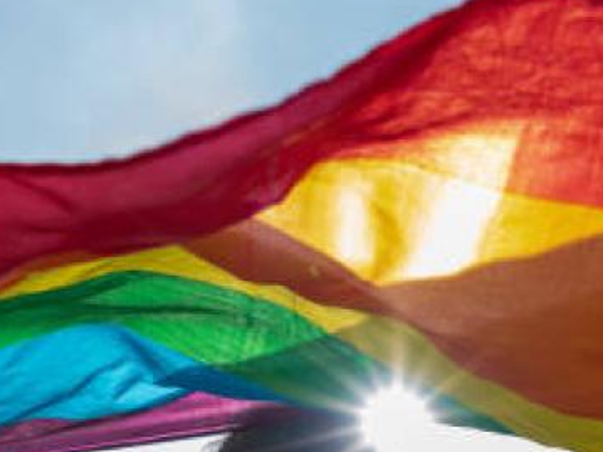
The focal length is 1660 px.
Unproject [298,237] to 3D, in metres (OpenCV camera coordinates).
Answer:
(-0.01, 0.02, 2.91)

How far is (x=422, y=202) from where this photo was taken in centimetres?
288

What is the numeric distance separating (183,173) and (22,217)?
0.93 feet

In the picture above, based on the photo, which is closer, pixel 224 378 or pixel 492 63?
pixel 492 63

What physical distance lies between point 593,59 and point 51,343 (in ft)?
4.06

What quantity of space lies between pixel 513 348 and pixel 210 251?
56cm

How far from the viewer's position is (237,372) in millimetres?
3360

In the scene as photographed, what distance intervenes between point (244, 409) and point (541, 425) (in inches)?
28.3

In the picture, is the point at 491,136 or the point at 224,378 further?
the point at 224,378

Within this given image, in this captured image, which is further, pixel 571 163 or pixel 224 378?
pixel 224 378

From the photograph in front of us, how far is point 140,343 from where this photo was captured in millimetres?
3368

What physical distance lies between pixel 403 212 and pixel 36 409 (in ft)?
3.52

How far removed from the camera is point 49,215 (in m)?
2.76

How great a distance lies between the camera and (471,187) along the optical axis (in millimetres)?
2877

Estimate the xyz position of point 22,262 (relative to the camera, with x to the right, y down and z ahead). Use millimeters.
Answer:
(-466, 62, 2785)

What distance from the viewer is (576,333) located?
2.91 meters

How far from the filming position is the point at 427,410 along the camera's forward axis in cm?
325

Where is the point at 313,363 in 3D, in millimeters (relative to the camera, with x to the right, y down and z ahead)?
(23, 268, 3228)

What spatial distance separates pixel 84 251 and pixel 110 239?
7 cm

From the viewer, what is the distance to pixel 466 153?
2.85 metres

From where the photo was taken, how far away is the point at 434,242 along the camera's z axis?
290 centimetres
